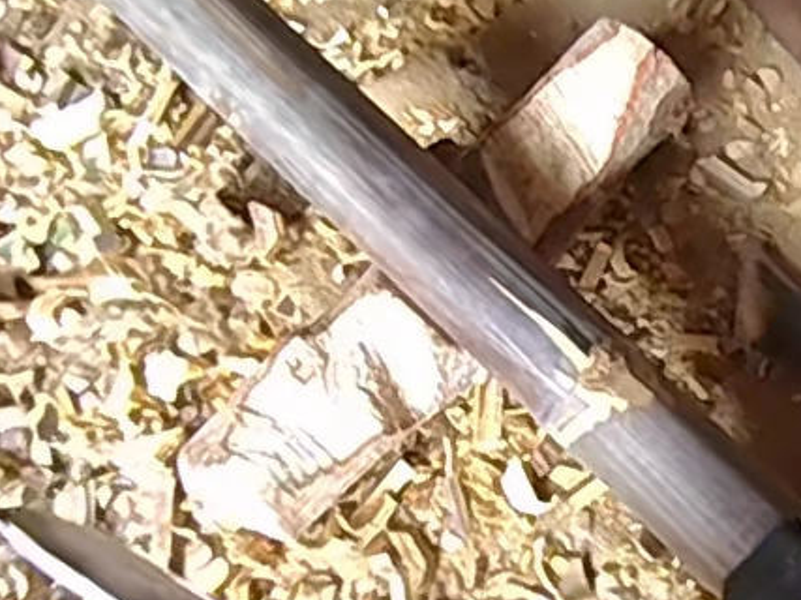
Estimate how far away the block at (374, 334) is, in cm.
59.2
